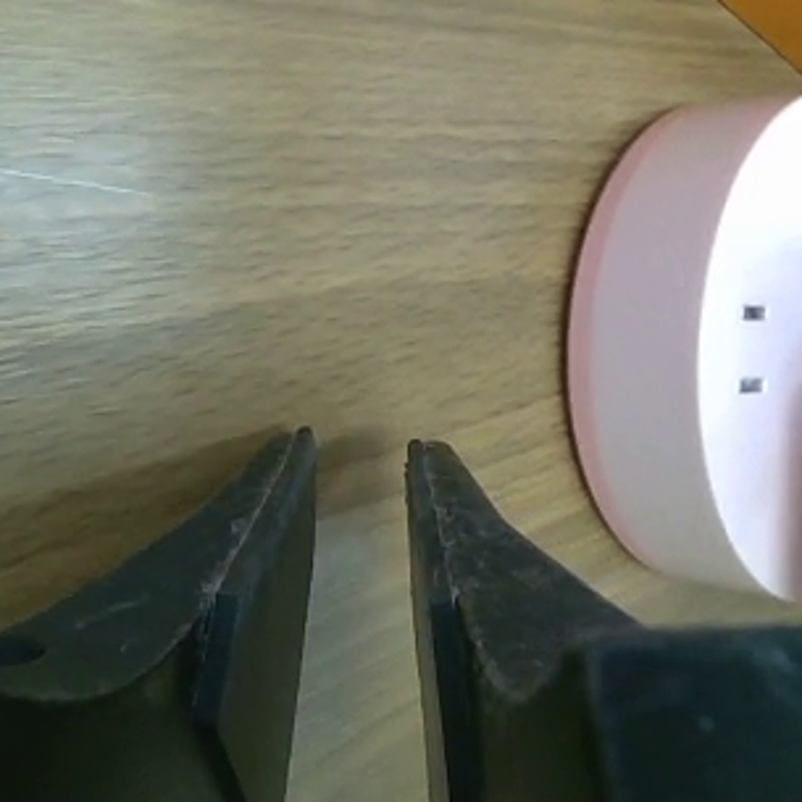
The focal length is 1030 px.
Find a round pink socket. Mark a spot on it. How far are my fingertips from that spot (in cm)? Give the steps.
Where the fingertips would meet: at (356, 456), depth ≈ 14.9 cm
Round pink socket: at (761, 274), depth ≈ 17.8 cm
Ahead = object depth − fingertip depth = 17.8 − 14.9 = 2.9 cm
Right of the fingertips ≈ 6.9 cm
Down from the fingertips ≈ -2.8 cm
Straight-line distance = √(ahead² + right² + down²) = √(2.9² + 6.9² + (-2.8)²) = 8.0 cm
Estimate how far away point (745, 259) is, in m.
0.175
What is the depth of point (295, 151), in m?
0.151
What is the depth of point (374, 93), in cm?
16.0
